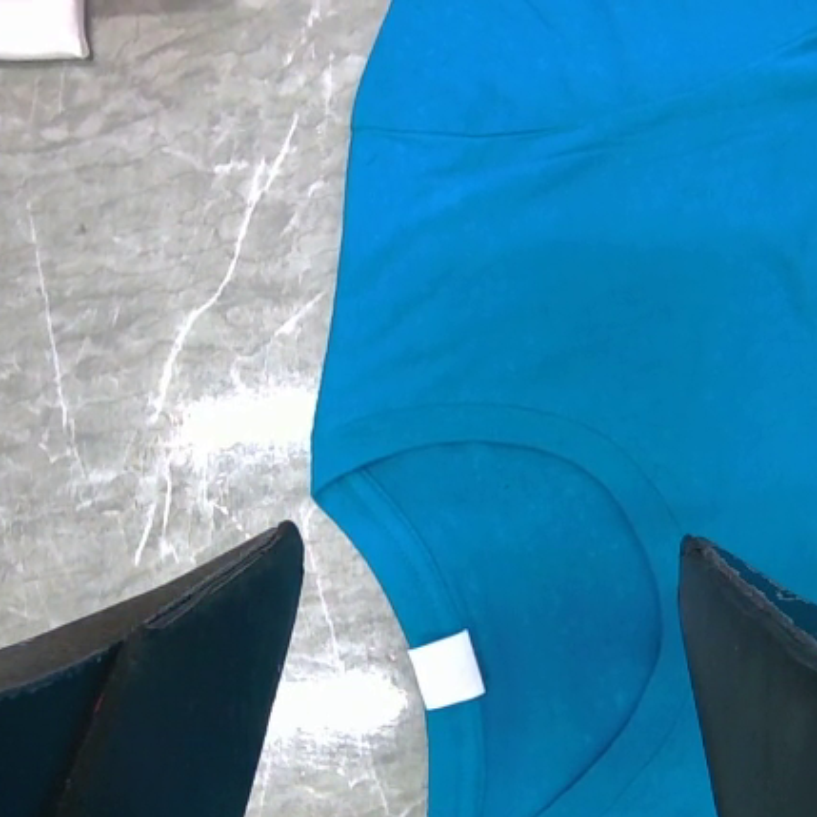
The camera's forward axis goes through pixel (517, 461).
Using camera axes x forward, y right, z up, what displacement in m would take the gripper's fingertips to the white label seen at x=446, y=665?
(0.133, -0.021, -0.060)
